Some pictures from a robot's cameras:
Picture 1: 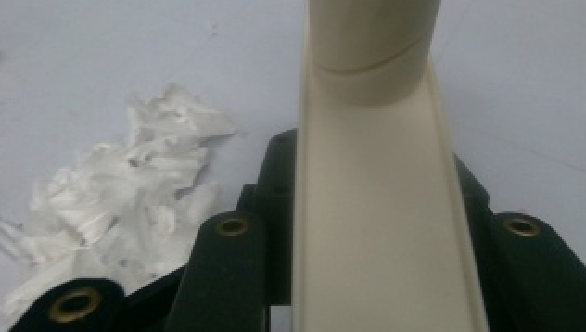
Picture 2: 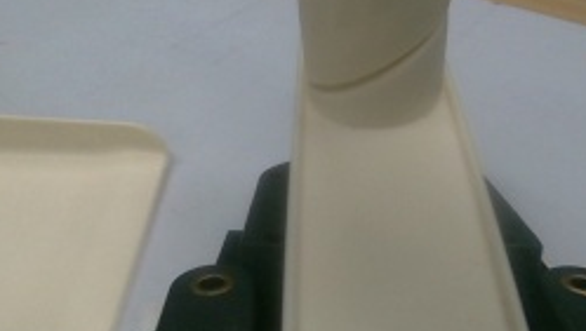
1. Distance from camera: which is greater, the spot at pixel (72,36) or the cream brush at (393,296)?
spot at pixel (72,36)
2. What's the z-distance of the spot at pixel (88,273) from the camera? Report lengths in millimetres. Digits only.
171
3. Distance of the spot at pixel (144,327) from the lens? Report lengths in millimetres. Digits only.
154
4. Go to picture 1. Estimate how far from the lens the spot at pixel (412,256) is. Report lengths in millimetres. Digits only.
70
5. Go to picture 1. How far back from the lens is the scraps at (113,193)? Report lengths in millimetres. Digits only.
175
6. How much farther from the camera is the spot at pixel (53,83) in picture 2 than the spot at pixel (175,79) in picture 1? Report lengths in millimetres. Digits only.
46
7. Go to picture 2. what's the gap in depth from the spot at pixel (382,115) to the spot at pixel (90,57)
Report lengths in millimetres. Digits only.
172
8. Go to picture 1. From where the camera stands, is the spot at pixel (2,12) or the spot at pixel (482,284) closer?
spot at pixel (482,284)
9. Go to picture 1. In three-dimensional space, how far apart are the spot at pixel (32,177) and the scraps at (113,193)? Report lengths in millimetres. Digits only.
43
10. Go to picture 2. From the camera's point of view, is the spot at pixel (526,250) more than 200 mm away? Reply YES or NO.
NO.
